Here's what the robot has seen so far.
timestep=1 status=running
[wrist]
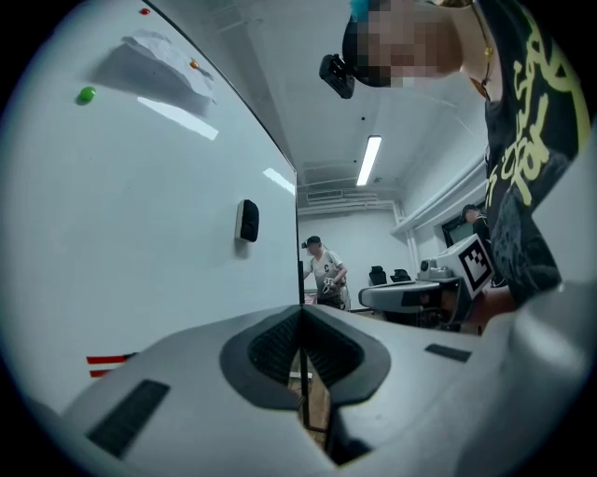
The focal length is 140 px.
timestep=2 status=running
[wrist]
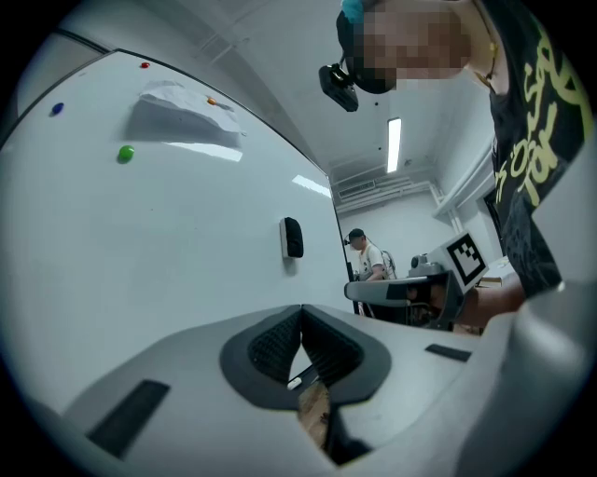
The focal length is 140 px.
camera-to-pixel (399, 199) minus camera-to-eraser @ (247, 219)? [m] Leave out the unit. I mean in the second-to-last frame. 3.39
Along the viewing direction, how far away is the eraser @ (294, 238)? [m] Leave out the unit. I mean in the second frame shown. 0.38
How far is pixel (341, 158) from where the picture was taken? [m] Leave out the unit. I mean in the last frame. 2.96
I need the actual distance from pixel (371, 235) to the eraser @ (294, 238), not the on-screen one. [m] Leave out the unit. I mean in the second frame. 3.68
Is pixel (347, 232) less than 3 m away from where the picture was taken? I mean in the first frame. no
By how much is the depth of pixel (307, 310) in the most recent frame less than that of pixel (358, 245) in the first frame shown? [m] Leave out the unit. 3.60
